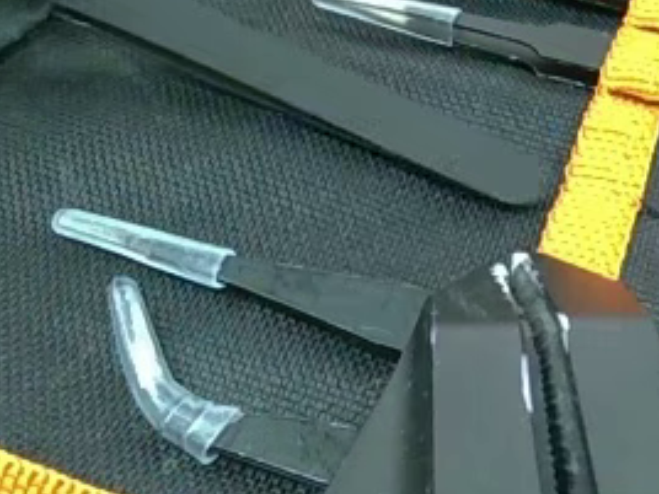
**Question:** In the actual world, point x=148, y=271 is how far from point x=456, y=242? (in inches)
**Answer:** 1.5 inches

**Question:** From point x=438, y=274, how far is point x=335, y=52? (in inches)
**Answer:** 1.6 inches

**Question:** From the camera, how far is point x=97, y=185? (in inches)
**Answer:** 5.1 inches

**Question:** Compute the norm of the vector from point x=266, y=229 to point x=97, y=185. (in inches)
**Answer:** 0.9 inches

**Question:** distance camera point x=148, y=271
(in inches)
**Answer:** 4.8 inches

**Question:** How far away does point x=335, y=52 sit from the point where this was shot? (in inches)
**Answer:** 5.6 inches

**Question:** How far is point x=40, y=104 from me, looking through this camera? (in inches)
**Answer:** 5.5 inches

